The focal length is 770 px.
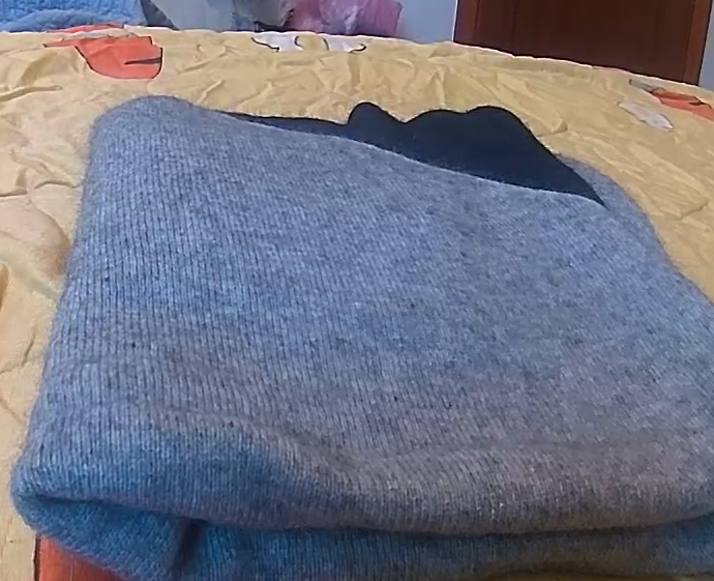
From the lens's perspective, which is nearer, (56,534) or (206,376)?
(56,534)

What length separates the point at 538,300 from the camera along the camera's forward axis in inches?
8.80

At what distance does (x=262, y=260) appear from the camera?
19.9 centimetres

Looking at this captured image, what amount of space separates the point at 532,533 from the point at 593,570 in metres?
0.021

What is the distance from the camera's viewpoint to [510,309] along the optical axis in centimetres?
21.4

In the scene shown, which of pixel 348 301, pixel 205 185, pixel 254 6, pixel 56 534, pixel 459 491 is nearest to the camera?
pixel 56 534

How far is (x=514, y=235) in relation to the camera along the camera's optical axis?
0.815 ft

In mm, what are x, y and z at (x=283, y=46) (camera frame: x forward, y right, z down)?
(675, -57, -221)

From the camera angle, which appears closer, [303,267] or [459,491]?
[459,491]

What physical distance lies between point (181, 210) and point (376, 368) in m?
0.069

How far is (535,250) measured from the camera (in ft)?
0.799

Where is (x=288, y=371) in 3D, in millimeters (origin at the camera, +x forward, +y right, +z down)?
(174, -16, 18)

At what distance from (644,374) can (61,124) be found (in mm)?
340

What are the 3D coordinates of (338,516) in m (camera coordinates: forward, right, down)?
(0.141, -0.003, 0.042)

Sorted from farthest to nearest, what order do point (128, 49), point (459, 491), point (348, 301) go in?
point (128, 49)
point (348, 301)
point (459, 491)

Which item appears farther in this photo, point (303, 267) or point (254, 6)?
point (254, 6)

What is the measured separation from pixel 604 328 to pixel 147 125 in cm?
16.7

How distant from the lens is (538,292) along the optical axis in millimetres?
227

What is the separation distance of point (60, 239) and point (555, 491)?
0.672 feet

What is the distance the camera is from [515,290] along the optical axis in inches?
8.78

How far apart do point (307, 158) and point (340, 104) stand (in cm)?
26.2

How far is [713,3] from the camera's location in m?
2.425

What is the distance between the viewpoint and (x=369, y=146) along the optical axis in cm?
31.1
